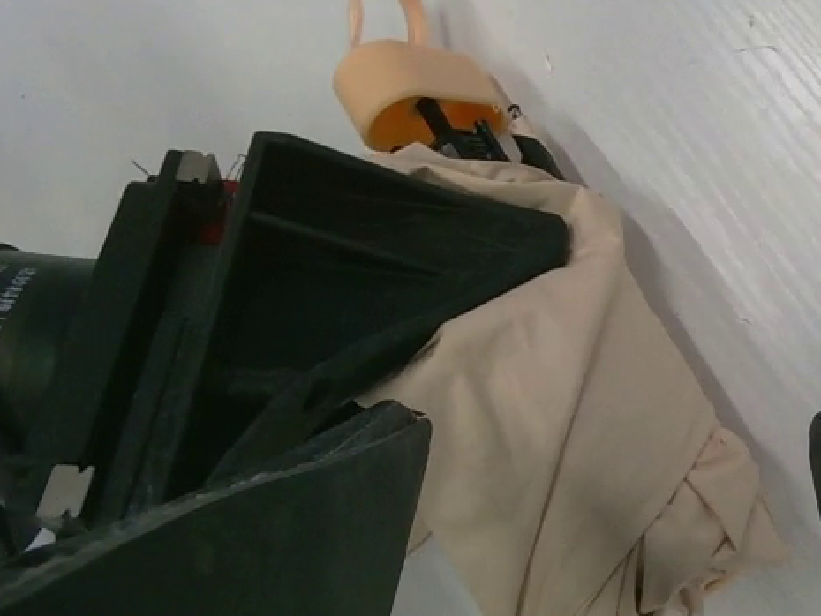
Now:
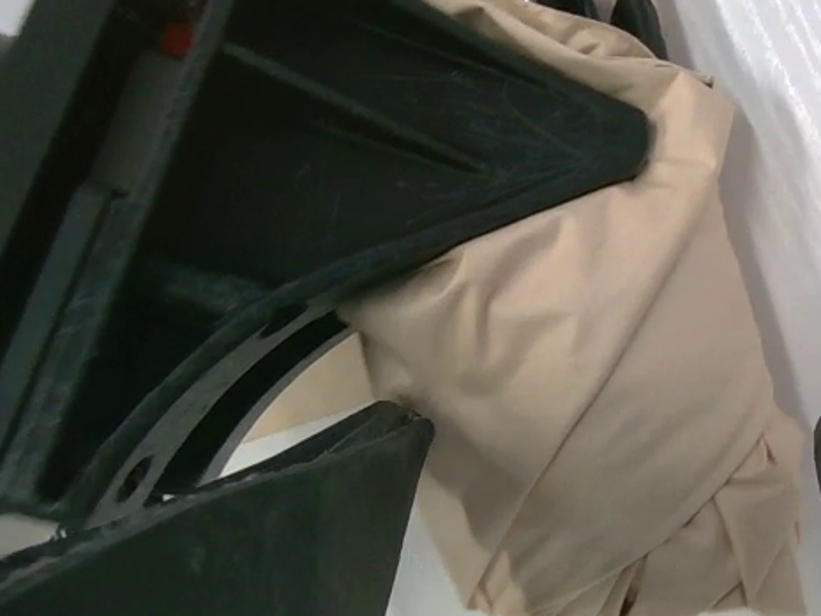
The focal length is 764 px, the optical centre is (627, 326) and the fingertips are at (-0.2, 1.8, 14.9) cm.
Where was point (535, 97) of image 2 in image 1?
[477, 219]
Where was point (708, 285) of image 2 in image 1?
[639, 322]
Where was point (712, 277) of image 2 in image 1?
[640, 317]
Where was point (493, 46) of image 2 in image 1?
[441, 190]
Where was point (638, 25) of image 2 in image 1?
[541, 166]
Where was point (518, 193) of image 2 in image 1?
[479, 283]
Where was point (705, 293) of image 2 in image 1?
[638, 328]
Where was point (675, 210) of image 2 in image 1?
[599, 276]
